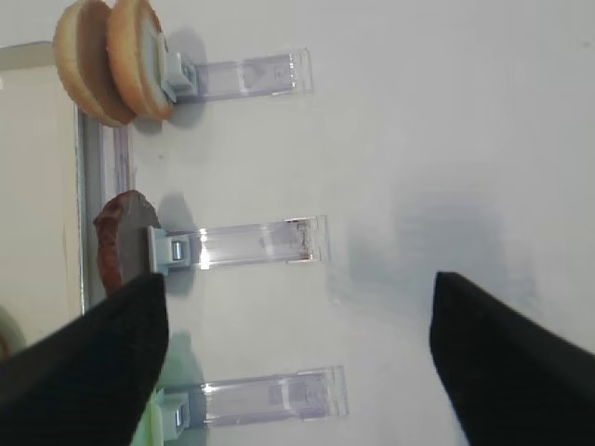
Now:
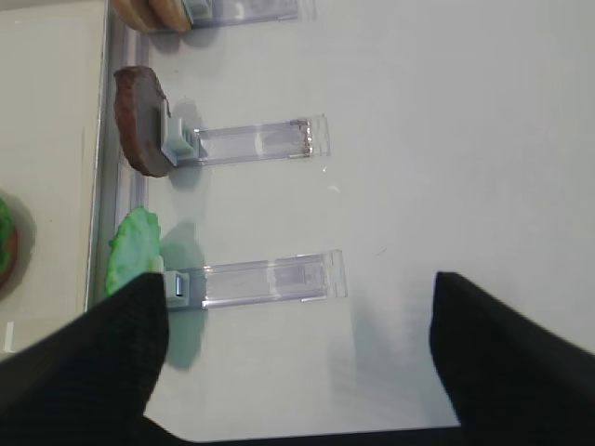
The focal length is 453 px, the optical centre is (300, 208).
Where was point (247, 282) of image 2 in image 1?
[248, 400]
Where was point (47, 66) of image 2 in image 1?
[15, 149]
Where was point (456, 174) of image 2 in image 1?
hidden
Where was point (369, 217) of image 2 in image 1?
[371, 330]
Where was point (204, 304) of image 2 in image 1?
[206, 423]
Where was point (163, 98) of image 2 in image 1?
[149, 213]
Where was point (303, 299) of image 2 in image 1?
[305, 419]
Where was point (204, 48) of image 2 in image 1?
[190, 129]
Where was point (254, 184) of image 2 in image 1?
[251, 291]
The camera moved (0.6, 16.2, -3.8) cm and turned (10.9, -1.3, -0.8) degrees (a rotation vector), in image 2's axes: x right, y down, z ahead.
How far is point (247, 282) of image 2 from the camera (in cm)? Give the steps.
Match in image 1: (248, 400)
Lens distortion: small
Corrected for the turn = (248, 400) rotated by (-10.9, 1.3, 0.8) degrees = (250, 511)
Parallax in y = 511 - 282 = 229 px
Pixels from centre = 511 - 208 = 303 px
Depth = (focal length * move down - pixels from centre * move ahead) / parallax = (453 * 16.2 - 303 * (-3.8)) / 229 = (7338.6 - (-1151.4)) / 229 = 8490 / 229 = 37.1 cm
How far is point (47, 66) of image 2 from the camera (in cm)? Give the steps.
Match in image 1: (15, 149)
Lens distortion: small
Corrected for the turn = (15, 149) rotated by (-10.9, 1.3, 0.8) degrees = (31, 232)
Parallax in y = 232 - 66 = 166 px
Pixels from centre = 232 - 208 = 24 px
Depth = (focal length * move down - pixels from centre * move ahead) / parallax = (453 * 16.2 - 24 * (-3.8)) / 166 = (7338.6 - (-91.2)) / 166 = 7429.8 / 166 = 44.8 cm
